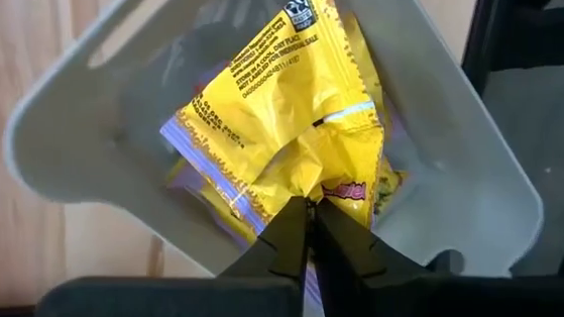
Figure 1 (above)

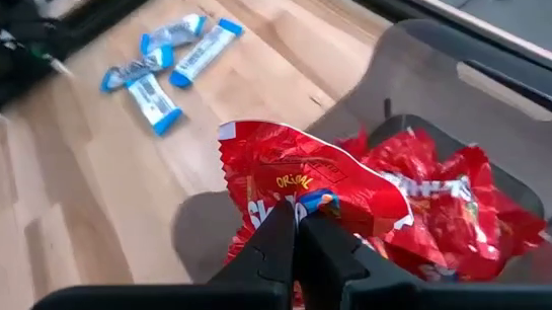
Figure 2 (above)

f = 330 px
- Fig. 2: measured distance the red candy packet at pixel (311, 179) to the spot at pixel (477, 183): 10.7 cm
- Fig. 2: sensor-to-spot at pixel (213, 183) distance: 28.1 cm
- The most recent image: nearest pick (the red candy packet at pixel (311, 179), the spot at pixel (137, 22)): The red candy packet at pixel (311, 179)
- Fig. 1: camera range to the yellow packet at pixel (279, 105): 9.7 cm
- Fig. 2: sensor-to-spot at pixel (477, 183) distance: 16.6 cm
